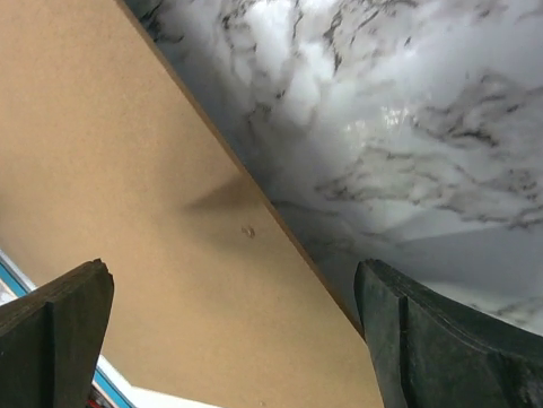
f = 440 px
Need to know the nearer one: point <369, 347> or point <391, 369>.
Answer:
point <391, 369>
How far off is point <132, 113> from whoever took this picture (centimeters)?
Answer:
15.0
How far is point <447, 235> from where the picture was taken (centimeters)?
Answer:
13.2
